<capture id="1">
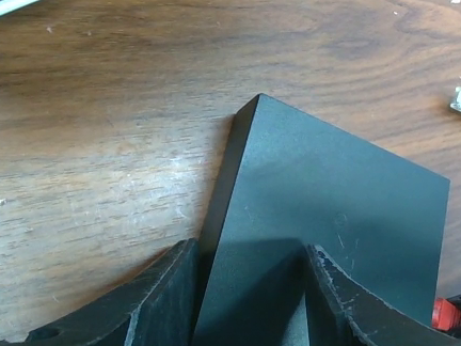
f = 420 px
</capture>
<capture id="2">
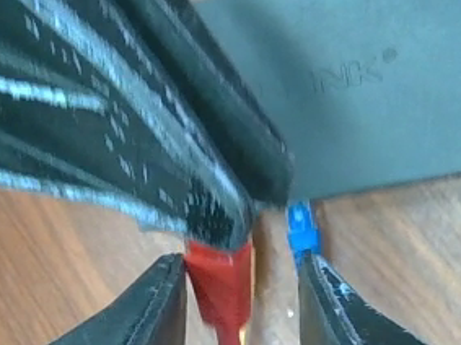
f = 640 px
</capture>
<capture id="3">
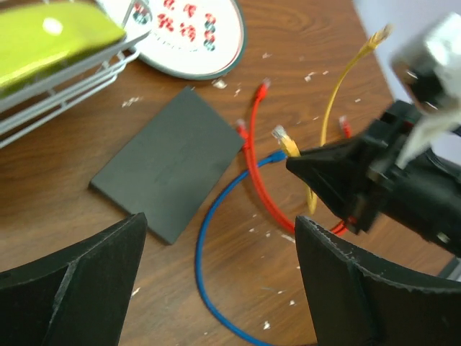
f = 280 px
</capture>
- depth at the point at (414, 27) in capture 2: 10.4 inches
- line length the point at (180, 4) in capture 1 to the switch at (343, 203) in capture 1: 4.2 inches
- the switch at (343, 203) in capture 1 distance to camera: 6.1 inches
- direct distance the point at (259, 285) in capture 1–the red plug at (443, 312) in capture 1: 3.7 inches
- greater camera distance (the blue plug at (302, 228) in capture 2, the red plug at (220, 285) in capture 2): the blue plug
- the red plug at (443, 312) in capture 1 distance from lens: 6.9 inches
